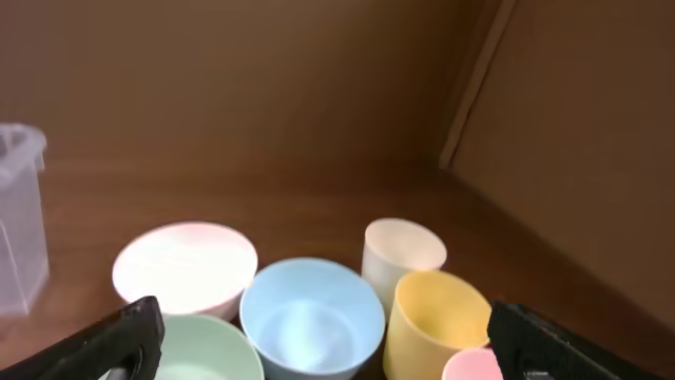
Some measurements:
Measured in 3D, the distance from the spot at (268, 54) to the spot at (514, 285) is 49.6 cm.
The spot at (39, 147) and the spot at (479, 236) sit about 53.7 cm from each other.
The range from the camera to the spot at (479, 236) is 52.7 cm.
The front-to-back separation from the spot at (39, 147) back to the spot at (552, 54) is 27.6 cm.
